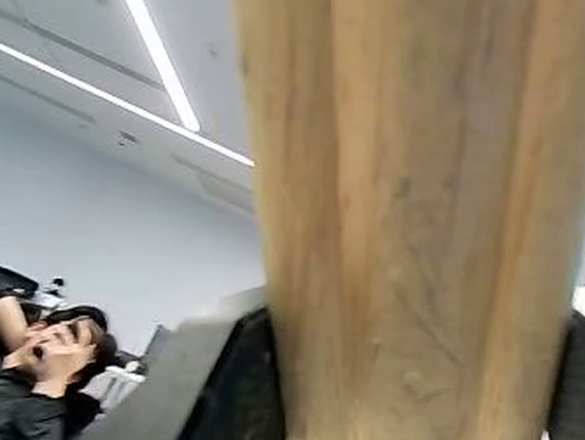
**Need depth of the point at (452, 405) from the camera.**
2.9 inches.

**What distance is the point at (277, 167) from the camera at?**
2.7 inches.

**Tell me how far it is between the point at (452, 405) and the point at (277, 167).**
1.7 inches.

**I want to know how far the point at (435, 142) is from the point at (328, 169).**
0.5 inches.

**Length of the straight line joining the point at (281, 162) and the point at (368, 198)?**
0.5 inches.

